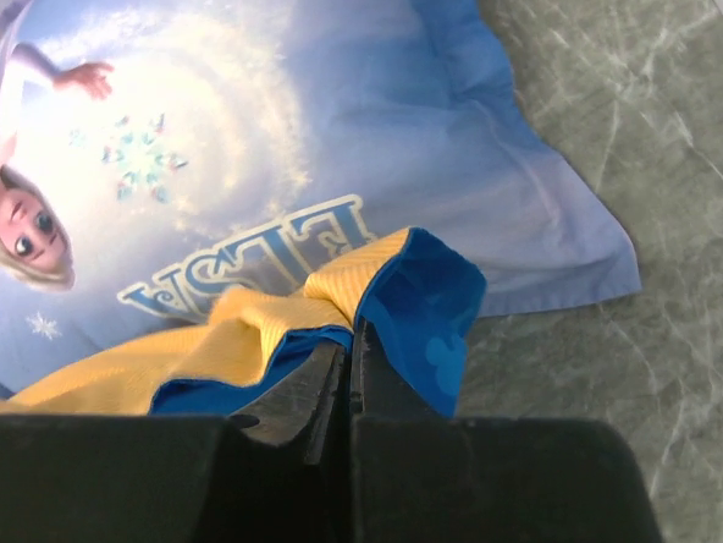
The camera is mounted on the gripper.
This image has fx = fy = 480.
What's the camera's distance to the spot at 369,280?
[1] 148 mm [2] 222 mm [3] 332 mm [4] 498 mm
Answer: 1
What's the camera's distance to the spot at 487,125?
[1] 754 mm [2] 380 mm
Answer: 2
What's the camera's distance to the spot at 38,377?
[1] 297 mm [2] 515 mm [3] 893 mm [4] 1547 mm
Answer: 2
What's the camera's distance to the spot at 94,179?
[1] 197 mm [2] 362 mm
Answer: 2
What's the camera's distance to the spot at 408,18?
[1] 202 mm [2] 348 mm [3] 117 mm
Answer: 2
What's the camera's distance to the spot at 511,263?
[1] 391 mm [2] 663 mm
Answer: 1
